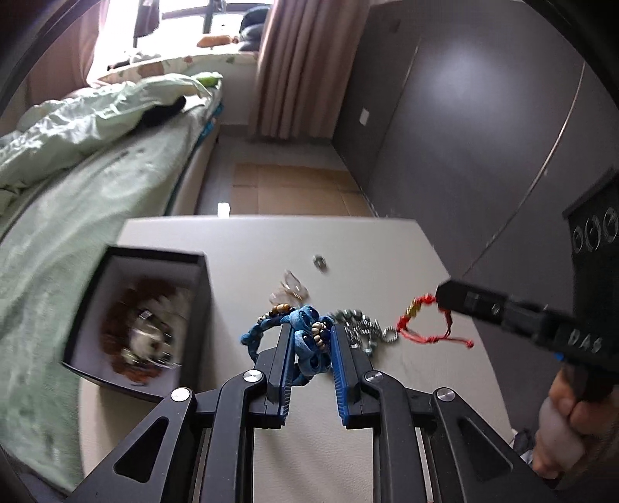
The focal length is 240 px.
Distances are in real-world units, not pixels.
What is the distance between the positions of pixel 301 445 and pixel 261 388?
0.391ft

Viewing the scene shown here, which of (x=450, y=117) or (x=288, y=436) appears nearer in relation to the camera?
(x=288, y=436)

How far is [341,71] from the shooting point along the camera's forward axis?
1.126 meters

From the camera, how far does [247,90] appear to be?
120.7 cm

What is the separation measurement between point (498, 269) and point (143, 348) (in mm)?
722

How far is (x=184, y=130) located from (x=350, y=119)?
111.2 centimetres

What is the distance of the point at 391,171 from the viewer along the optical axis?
0.962 metres

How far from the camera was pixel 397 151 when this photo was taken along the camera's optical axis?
0.895 meters

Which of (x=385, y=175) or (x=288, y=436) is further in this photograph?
(x=385, y=175)

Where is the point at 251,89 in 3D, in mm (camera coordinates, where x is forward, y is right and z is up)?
(1210, -395, 1185)

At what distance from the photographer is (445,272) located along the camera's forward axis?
0.974 feet

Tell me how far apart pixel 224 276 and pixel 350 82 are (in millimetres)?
1597

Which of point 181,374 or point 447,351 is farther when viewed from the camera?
point 447,351

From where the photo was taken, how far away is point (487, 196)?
51.1 centimetres

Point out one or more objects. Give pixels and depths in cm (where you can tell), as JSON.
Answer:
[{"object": "flower", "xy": [305, 341], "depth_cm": 11.4}, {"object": "red bracelet", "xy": [421, 321]}, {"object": "black jewelry box", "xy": [154, 309], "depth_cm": 17.5}]

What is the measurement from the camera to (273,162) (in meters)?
1.279

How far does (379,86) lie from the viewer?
36.41 inches

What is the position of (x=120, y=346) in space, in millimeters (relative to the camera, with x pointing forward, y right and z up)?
(144, -159, -64)
